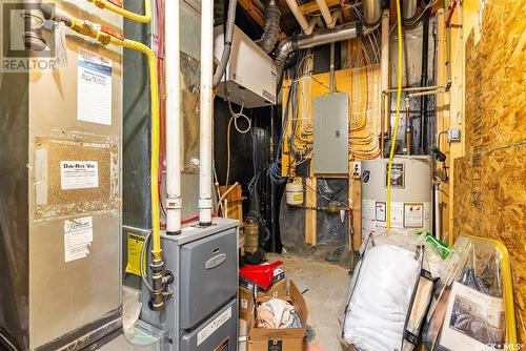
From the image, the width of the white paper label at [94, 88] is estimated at 4.8 inches.
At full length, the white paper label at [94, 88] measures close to 10.0 inches.
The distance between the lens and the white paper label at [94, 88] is 43.1 inches.
